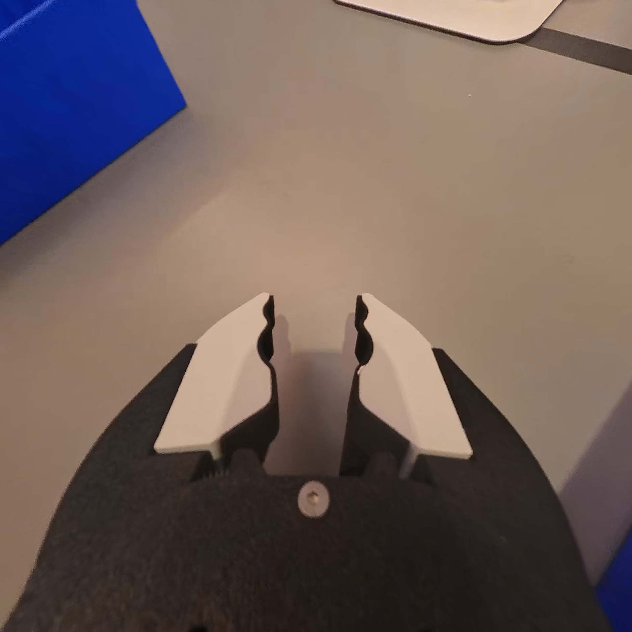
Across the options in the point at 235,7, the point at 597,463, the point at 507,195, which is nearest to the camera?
the point at 597,463

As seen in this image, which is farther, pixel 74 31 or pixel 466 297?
pixel 74 31

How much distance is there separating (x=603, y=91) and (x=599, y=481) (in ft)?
0.897

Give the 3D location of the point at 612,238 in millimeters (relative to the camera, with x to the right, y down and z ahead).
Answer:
(189, -50, 169)

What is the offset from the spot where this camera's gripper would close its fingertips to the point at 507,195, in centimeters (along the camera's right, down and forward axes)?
(13.8, -7.8, 4.7)

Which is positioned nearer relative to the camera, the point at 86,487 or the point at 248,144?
the point at 86,487

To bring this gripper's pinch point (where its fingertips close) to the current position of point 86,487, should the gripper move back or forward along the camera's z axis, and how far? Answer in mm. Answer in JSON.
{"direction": "back", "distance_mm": 90}

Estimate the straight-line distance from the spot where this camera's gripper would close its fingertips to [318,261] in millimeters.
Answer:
67

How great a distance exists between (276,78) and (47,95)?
199 mm

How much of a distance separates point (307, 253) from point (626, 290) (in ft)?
0.661

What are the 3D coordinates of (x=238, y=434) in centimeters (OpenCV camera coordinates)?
(-1.9, 2.9, 6.4)

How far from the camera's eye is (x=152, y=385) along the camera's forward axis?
76 millimetres

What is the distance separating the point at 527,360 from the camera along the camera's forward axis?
0.157m

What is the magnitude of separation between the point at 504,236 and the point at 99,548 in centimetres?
23.5

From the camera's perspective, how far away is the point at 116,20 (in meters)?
0.215

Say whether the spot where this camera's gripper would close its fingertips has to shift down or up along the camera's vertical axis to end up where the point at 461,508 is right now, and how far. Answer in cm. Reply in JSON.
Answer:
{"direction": "down", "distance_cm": 4.5}

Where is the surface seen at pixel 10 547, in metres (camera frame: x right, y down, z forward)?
(-0.206, 0.156, 0.179)

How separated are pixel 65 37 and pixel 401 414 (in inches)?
13.79

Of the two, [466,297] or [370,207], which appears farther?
[370,207]

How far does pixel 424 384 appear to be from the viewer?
0.078 m

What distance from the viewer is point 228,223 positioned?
0.229 metres

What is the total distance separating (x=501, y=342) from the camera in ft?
0.534

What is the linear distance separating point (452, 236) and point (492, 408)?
0.151m

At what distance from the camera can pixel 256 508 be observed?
0.048 metres

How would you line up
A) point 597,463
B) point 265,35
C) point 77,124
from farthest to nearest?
1. point 265,35
2. point 77,124
3. point 597,463

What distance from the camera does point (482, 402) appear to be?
7.3 cm

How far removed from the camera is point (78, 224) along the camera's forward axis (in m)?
0.261
